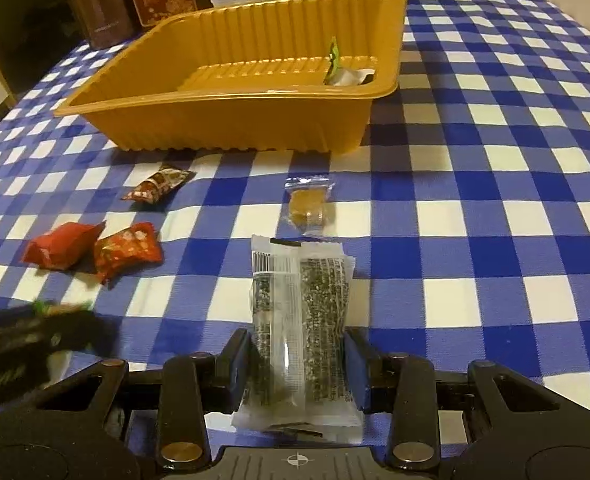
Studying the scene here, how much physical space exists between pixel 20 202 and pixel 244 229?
245 millimetres

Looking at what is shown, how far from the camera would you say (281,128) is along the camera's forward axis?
0.848ft

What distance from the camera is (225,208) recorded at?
25.4cm

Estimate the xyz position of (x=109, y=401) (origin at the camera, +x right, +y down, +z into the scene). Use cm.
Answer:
(-3.7, 3.2, 6.9)

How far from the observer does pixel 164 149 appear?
0.31 metres

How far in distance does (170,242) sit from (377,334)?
0.14 metres

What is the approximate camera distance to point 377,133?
11.01 inches

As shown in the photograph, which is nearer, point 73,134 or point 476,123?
point 476,123

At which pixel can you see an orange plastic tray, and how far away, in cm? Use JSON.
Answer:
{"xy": [219, 125], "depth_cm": 26.8}

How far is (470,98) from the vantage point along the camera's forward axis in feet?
0.97

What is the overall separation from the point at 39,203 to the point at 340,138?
0.27 m

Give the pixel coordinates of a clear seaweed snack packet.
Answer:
(300, 327)

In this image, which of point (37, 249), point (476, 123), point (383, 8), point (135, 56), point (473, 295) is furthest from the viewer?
point (135, 56)

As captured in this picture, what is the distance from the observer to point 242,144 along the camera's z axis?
0.29 metres

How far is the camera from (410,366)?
0.290 ft

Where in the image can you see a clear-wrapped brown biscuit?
[309,203]

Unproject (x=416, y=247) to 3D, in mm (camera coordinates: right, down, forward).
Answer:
(66, 4, 209)

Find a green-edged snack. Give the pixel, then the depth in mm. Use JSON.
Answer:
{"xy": [333, 60], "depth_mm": 298}

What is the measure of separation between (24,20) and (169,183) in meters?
0.84

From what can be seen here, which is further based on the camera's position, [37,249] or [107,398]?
[37,249]

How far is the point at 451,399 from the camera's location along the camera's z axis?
0.08 metres
